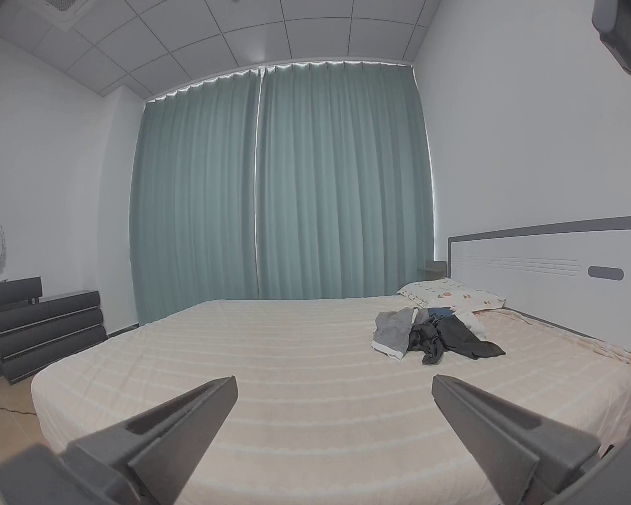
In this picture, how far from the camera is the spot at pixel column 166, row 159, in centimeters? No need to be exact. 208 cm
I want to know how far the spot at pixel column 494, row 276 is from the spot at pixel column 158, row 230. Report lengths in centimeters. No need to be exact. 301 cm
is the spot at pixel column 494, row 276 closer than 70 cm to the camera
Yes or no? no
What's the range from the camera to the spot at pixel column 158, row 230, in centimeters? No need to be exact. 209 cm
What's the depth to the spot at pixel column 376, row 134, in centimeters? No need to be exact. 193 cm
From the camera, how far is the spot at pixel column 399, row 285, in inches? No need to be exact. 76 in
